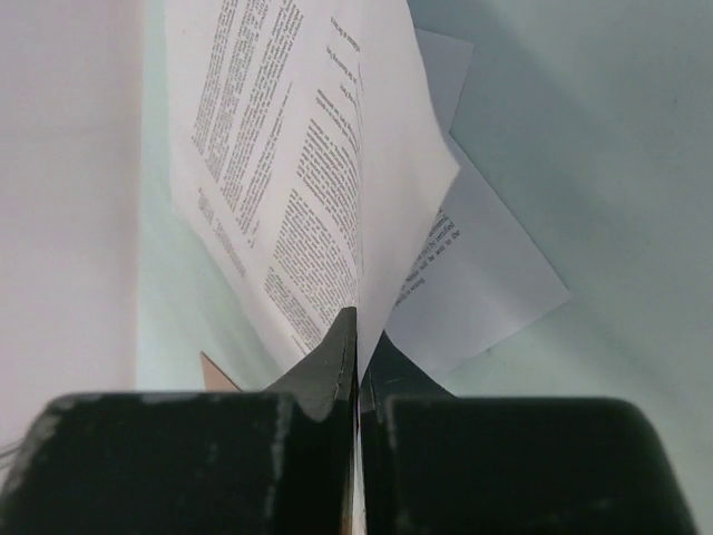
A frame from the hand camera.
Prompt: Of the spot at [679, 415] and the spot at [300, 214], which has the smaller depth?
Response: The spot at [679, 415], it seems.

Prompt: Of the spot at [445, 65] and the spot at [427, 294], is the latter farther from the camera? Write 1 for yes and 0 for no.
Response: 1

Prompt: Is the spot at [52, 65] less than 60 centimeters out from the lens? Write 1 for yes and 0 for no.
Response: 1

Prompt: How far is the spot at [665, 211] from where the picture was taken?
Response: 14 centimeters or so.

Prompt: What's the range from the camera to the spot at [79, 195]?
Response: 47 centimeters from the camera.

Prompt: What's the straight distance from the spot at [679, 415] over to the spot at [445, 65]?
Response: Roughly 16 centimeters.

